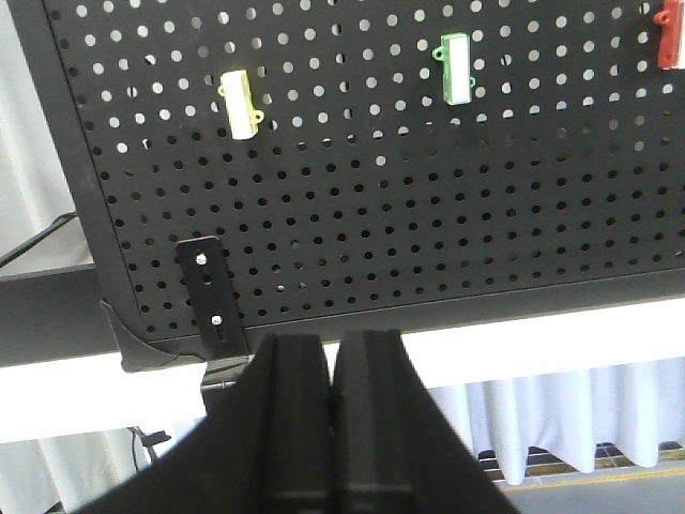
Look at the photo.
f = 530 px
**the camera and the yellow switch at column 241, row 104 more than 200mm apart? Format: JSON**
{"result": true}

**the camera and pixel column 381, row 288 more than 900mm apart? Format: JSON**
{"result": false}

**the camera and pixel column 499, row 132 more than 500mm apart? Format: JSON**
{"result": false}

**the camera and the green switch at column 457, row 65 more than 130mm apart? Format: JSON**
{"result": true}

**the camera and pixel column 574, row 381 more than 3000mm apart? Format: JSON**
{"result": false}

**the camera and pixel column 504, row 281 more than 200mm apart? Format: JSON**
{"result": true}

